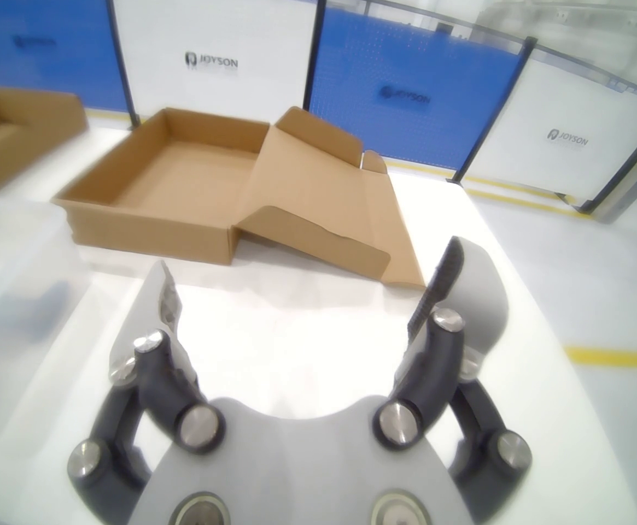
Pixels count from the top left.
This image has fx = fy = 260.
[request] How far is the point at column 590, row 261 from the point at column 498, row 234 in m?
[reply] 0.86 m
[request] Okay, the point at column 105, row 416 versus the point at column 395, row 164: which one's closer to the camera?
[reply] the point at column 105, row 416
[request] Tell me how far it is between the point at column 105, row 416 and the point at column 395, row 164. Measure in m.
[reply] 2.68 m
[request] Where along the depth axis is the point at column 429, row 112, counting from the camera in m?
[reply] 2.11 m
